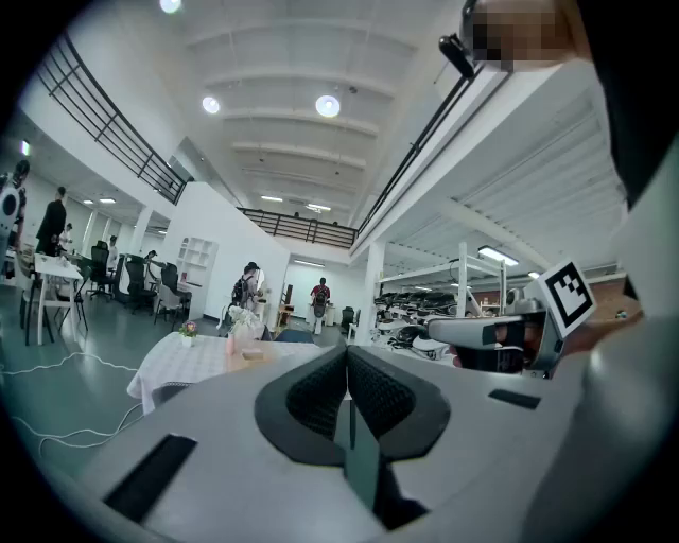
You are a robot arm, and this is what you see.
Operator: Work out how far the point @ 255,356 is from the camera's viewpoint. Measure in meters. Leave out the unit.
Robot: 0.82
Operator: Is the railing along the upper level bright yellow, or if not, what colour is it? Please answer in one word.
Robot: Black
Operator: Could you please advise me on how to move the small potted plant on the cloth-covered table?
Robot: Please grip it gently by its pot and keep it upright so the leaves and flowers aren't crushed.
Operator: Checking: how far is the point at 375,319 from the point @ 255,356 (meters)? Leave out the unit.
Robot: 2.36
Operator: I want to know how far the point at 215,232 is from the camera. Measure in meters. Leave out the unit.
Robot: 3.46
Operator: distance the point at 344,292 and the point at 215,232
Measure in meters. Leave out the unit.
Robot: 4.69
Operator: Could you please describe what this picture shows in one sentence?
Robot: A fisheye view past a gripper's dark jaws shows a large white indoor workspace with a cloth-covered table, desks and chairs, several people, and a railed upper level.
